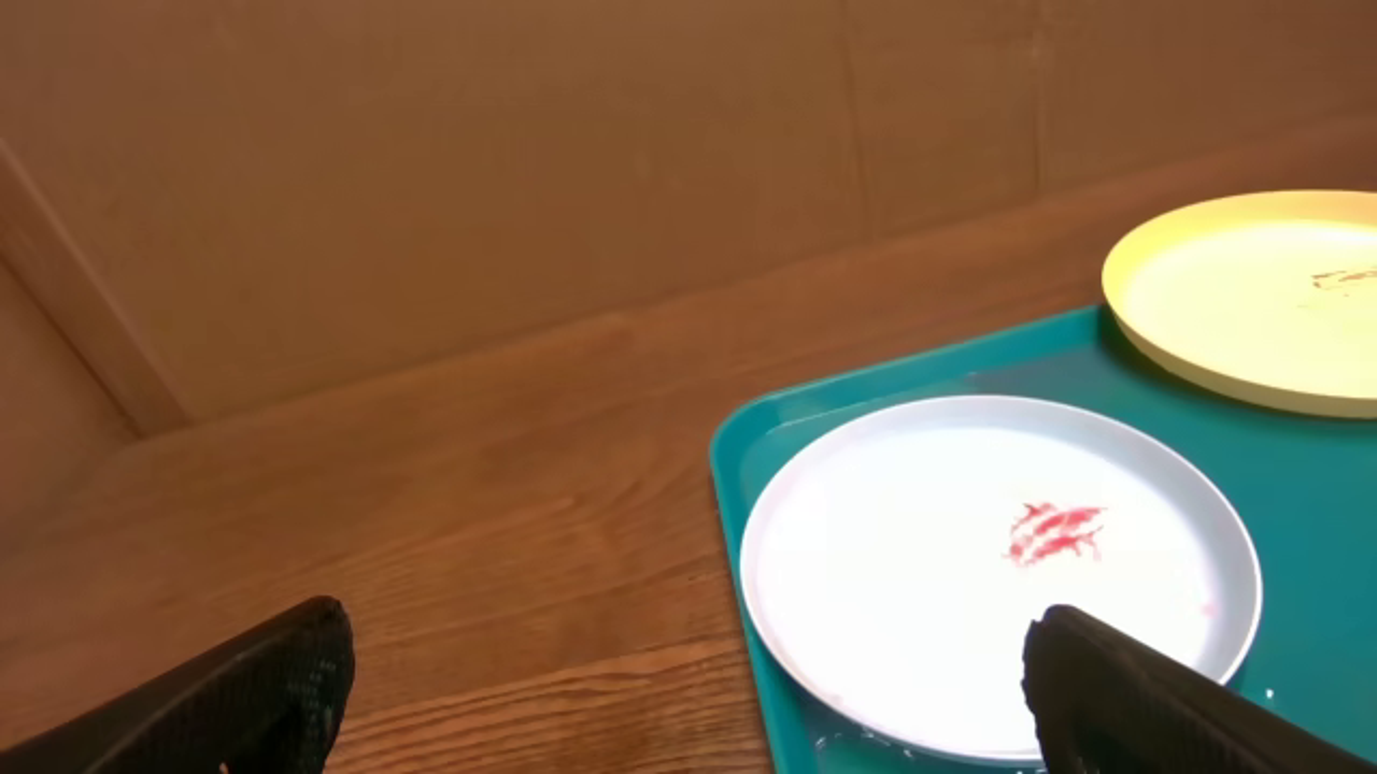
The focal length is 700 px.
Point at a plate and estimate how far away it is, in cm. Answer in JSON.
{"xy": [973, 508], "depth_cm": 31.0}
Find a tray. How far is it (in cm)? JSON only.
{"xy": [1287, 463], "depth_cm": 29.1}
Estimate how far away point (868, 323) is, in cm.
48.3
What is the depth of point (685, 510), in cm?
36.8
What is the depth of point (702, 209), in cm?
58.7
